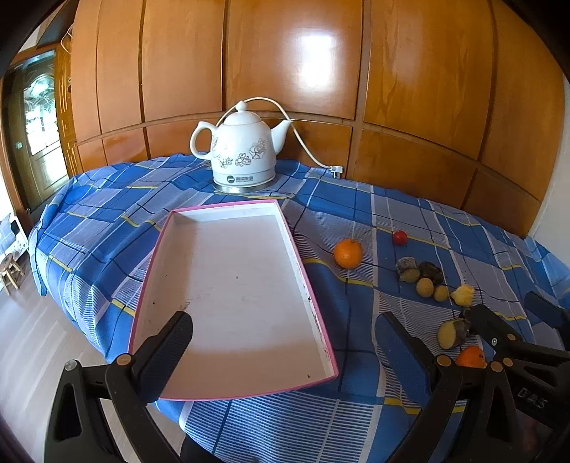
1. The blue checked cloth at x=365, y=418 is fixed in place; which horizontal direction should the white kettle be shifted to reach it?
Right
2. In this photo, which way must the tray at x=226, y=264 travel vertically to reach the blue checked cloth at x=365, y=418: up or down?
Down
3. Would the orange at x=349, y=249 be narrow enough to fit between fingers spread 8 cm apart?
Yes
4. right or left: where does the blue checked cloth at x=365, y=418 have to go to get to the tray at x=226, y=264?
Left
5. Which horizontal direction does the orange at x=349, y=249 take toward the tray at x=226, y=264 in this image, right or left?
Left
6. Against the blue checked cloth at x=365, y=418, is the orange at x=349, y=249 farther from or nearer to the camera? Reply farther or closer.
Farther
7. i need to know: does the white kettle go farther from the camera or closer to the camera when it's moved to the blue checked cloth at x=365, y=418?
Closer
8. So to get the blue checked cloth at x=365, y=418 to the tray at x=226, y=264, are we moving it closer to the camera or farther from the camera?
Farther
